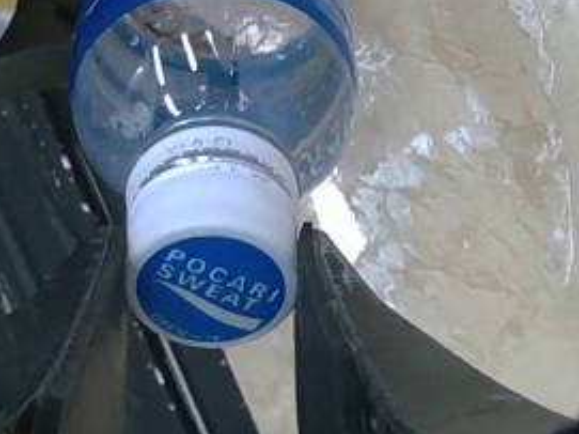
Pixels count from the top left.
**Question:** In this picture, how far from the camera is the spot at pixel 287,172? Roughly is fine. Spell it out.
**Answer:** Six inches.

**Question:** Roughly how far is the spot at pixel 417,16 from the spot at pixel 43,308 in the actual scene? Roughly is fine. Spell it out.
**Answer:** Eleven inches.

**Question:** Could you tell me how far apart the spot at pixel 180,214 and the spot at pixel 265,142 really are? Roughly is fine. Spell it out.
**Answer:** One inch.

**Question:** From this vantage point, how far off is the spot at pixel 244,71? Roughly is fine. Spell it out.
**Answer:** Seven inches.

